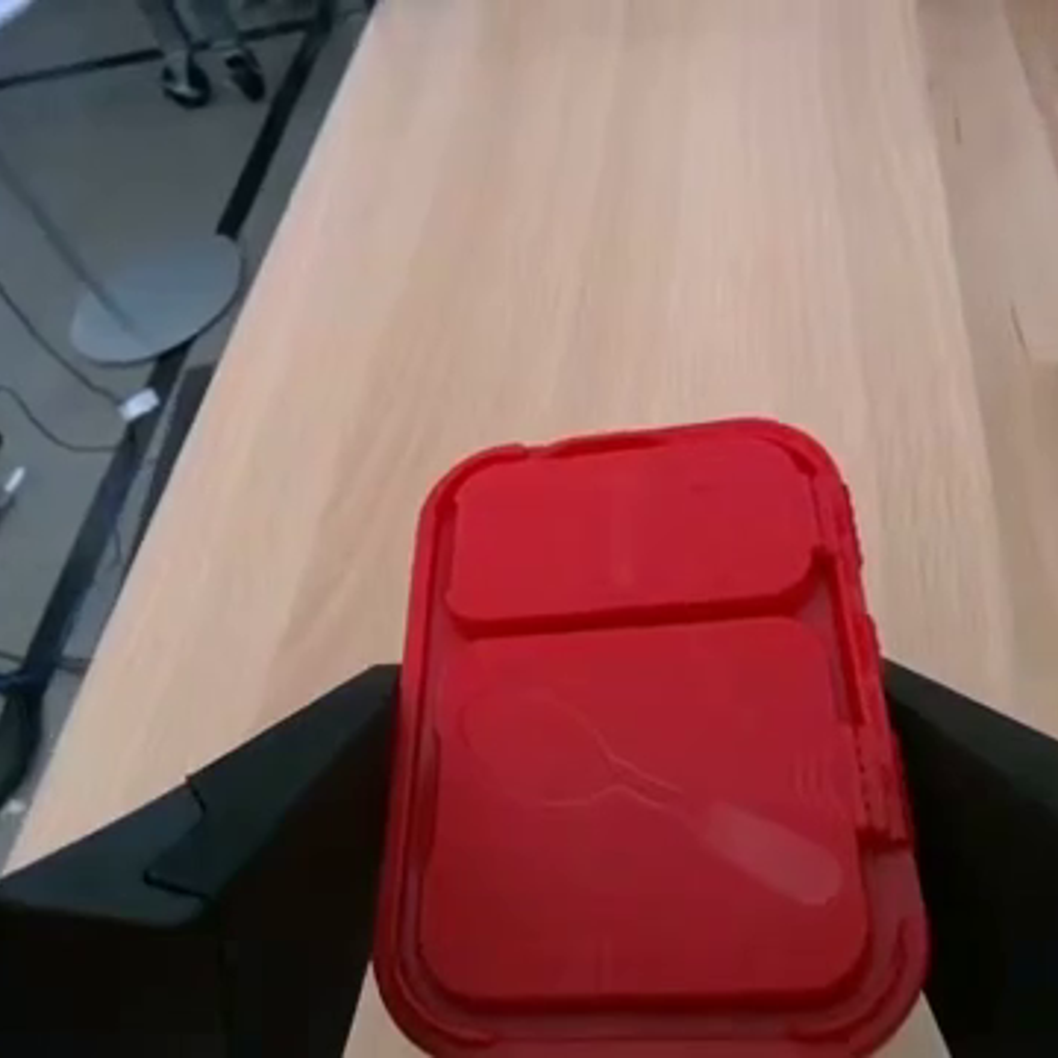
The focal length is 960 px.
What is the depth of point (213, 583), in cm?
22.4
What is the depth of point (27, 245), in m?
2.369
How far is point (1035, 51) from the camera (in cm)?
50.2
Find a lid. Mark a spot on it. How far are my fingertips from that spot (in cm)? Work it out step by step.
Where the fingertips would meet: pixel (640, 704), depth ≈ 11.0 cm
Lid: pixel (650, 900), depth ≈ 7.8 cm
Forward = object depth − fingertip depth = 7.8 − 11.0 = -3.2 cm
Right of the fingertips ≈ -0.2 cm
Down from the fingertips ≈ 1.1 cm
Straight-line distance = √(forward² + right² + down²) = √((-3.2)² + (-0.2)² + 1.1²) = 3.4 cm
